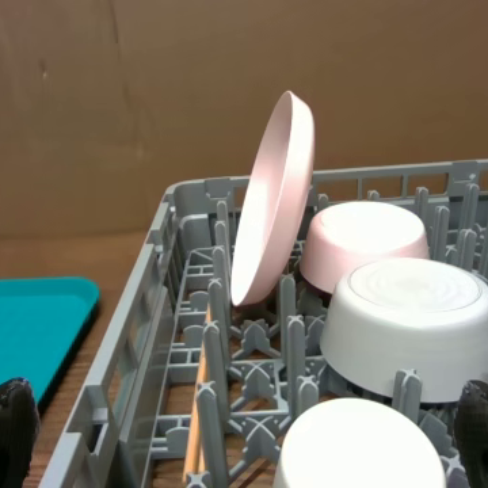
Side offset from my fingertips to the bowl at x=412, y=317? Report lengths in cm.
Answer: 9.4 centimetres right, more or less.
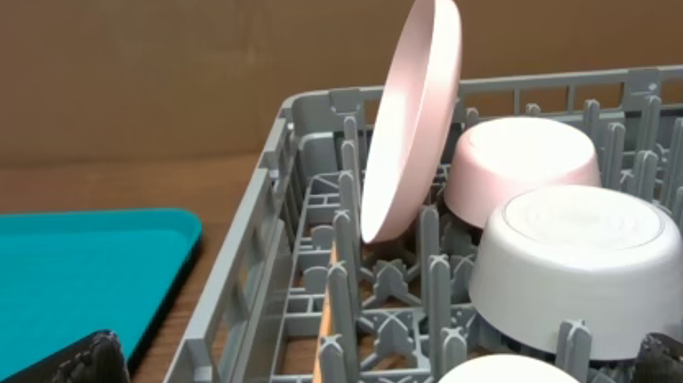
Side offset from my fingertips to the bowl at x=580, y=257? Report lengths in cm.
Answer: 9.4 centimetres right, more or less.
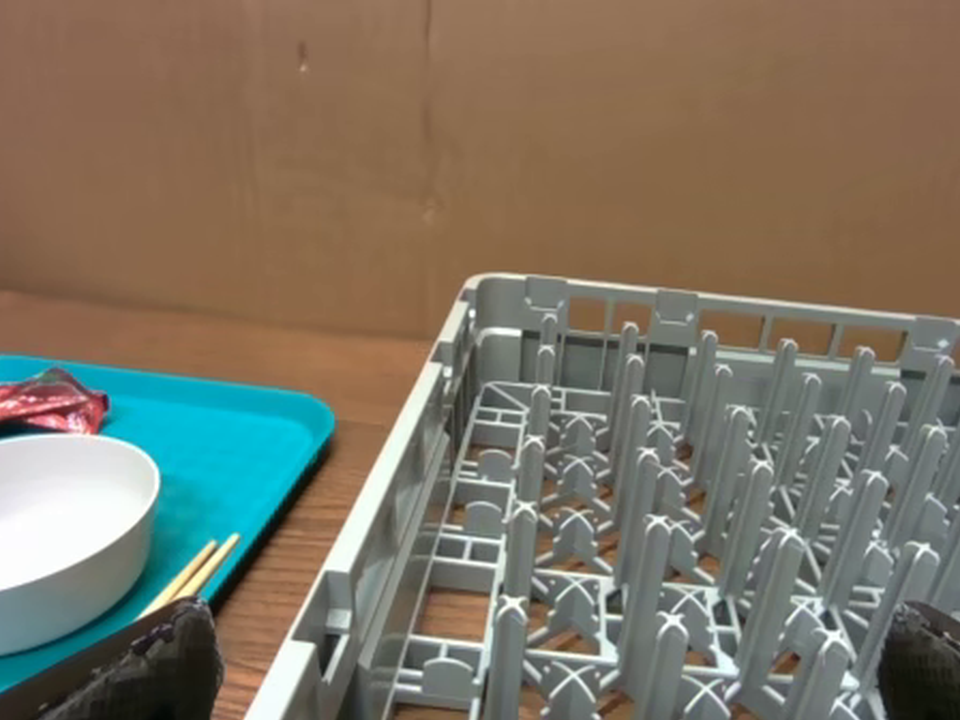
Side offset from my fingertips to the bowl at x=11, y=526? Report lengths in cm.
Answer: 27.0 centimetres left, more or less.
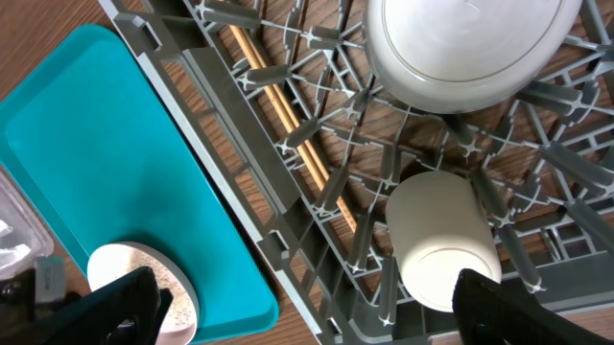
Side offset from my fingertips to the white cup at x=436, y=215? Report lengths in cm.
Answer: 8.2 centimetres right, more or less.
